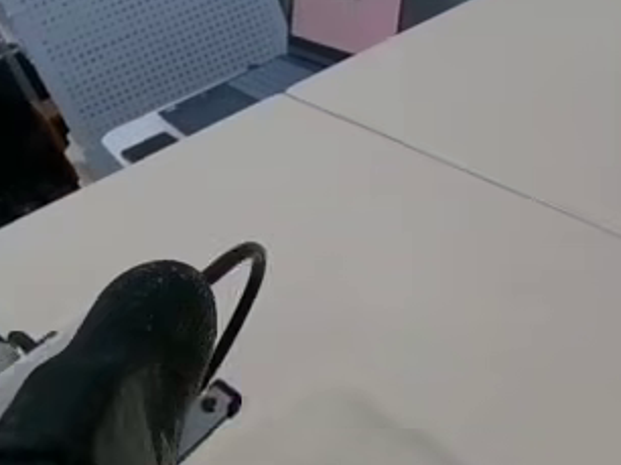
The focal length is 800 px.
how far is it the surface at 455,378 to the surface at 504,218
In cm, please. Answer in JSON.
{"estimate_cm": 13.2}

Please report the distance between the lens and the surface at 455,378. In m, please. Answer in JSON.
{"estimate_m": 0.349}

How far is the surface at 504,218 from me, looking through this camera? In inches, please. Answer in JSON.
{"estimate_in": 17.7}

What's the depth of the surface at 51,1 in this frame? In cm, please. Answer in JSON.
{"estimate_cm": 146.3}

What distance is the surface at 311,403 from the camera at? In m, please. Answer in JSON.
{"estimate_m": 0.368}

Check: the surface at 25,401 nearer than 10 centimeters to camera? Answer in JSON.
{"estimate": true}

